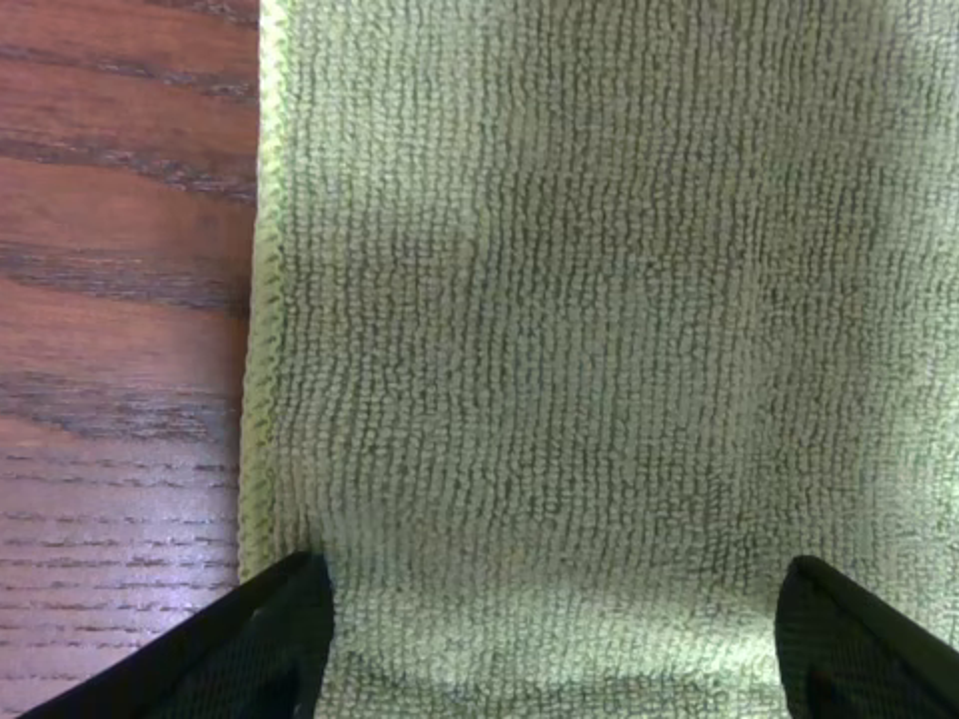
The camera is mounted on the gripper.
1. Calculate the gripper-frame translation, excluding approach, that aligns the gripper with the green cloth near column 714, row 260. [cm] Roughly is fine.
Right by 3 centimetres, then up by 4 centimetres
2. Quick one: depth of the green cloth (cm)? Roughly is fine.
10 centimetres
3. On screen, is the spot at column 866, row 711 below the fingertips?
Yes
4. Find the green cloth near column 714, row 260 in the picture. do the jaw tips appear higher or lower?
Lower
